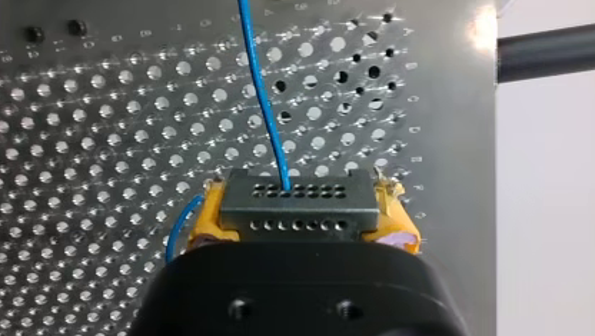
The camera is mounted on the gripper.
From the viewpoint of this photo, the point at [396, 90] is twenty-nine centimetres away.
The estimated depth of the point at [512, 255] from the camera is thirty-four centimetres.
The point at [115, 178] is farther from the camera than the point at [431, 25] by six centimetres.
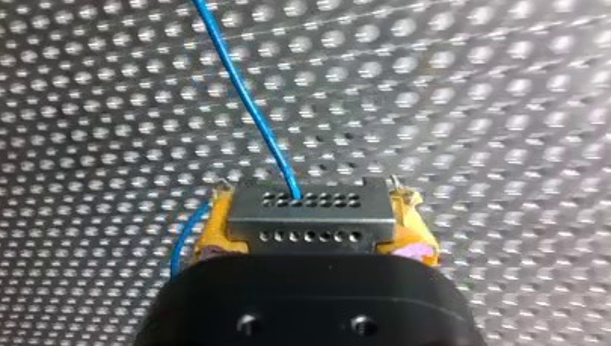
From the viewpoint of this photo, the point at [27, 230] is forty-three centimetres away.
The estimated depth of the point at [491, 136] from the camera is twenty-nine centimetres.
The point at [521, 293] is farther from the camera than the point at [602, 17] by seven centimetres.
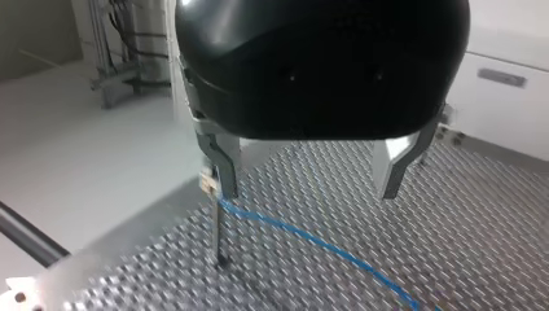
From the viewpoint of this photo, the post seen at [215, 233] is forty-two centimetres away.
The estimated depth of the point at [456, 163] from the camera is sixty-six centimetres.
The point at [143, 60] is farther from the camera than the point at [492, 165] by one hundred forty-nine centimetres.
